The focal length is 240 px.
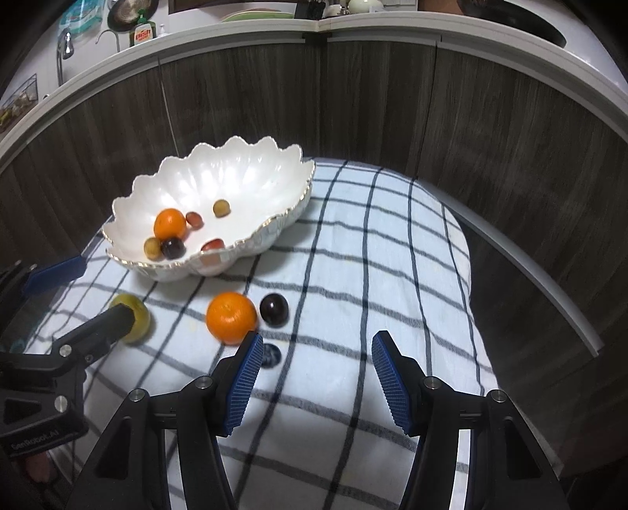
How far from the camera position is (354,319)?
20.8cm

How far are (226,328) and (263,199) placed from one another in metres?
0.212

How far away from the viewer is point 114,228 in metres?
0.222

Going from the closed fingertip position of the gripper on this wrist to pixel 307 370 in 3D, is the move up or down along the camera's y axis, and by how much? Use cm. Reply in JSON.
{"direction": "down", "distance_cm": 4.2}

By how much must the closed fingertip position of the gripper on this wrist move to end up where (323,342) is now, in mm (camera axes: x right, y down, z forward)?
(4, 24, 66)

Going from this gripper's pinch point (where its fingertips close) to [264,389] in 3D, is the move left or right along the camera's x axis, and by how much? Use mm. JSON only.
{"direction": "left", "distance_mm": 42}

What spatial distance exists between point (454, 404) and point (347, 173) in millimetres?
380

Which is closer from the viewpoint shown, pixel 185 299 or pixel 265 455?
pixel 265 455

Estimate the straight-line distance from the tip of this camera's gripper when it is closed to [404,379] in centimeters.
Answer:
6.0

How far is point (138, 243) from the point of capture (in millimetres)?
251

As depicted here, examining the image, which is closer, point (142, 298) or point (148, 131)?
point (142, 298)

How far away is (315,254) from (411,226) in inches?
5.13

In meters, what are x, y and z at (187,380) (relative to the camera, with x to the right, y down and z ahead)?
(-0.110, 0.094, 0.168)

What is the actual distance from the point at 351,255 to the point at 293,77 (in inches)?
23.59

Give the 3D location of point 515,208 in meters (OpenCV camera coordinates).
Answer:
(0.358, -0.111, 0.316)

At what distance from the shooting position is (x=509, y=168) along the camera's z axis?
292 mm

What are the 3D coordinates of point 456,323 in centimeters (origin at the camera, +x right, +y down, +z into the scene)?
(13.0, 5.0, 19.5)

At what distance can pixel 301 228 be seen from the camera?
29.4cm

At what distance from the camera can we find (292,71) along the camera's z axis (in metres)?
0.505

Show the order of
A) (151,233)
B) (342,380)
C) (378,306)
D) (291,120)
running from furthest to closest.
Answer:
(291,120) → (151,233) → (378,306) → (342,380)

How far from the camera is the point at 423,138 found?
0.419 m

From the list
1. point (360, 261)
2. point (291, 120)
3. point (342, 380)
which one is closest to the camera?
point (342, 380)

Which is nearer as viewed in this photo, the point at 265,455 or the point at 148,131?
the point at 265,455

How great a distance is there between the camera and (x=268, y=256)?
0.866ft

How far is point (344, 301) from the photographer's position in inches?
8.74

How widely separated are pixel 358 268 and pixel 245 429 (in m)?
0.185

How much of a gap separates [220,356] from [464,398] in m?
0.184
